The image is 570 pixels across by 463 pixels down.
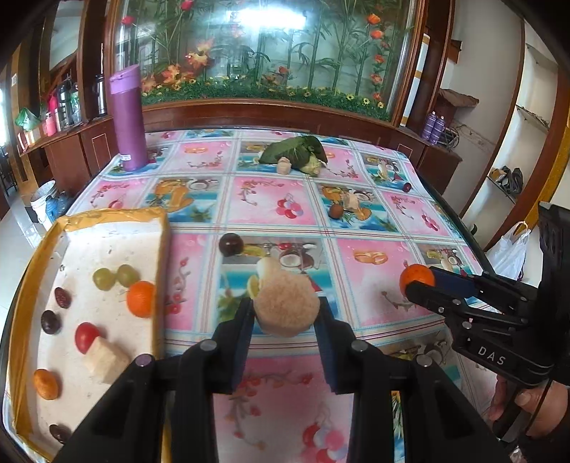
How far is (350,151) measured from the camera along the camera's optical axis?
504 millimetres

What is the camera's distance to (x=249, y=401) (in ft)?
0.446

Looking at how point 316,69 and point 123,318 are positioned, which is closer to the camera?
point 123,318

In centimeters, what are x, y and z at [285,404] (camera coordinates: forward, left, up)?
(13.8, -0.1, -13.9)

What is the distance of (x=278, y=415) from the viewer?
130mm

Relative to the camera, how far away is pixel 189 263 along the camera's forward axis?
0.228 m

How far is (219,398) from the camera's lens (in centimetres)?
13.4

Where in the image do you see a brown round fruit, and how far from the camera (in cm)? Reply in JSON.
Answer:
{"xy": [335, 211], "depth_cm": 31.0}

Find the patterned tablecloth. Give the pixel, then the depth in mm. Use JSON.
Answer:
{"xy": [376, 311], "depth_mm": 215}

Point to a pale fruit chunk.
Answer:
[106, 360]

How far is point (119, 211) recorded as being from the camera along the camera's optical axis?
0.218 meters

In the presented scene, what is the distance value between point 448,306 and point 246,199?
11.43 inches

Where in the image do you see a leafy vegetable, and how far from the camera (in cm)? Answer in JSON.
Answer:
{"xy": [297, 150], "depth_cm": 39.7}

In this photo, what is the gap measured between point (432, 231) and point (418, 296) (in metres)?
0.270

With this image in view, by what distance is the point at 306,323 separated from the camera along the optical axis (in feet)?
0.308

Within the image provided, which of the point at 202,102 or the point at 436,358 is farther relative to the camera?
the point at 202,102

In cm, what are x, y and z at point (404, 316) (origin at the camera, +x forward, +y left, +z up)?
(21.4, -13.9, -9.5)

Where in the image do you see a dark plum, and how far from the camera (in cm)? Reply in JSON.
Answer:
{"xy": [231, 244], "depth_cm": 23.5}

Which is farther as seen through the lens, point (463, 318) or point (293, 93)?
point (293, 93)

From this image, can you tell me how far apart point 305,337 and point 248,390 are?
0.072 m

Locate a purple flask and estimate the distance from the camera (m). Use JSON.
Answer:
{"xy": [129, 117], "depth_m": 0.299}

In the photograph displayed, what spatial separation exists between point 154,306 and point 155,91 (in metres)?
1.327

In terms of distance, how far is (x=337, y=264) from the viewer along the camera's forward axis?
0.842 feet
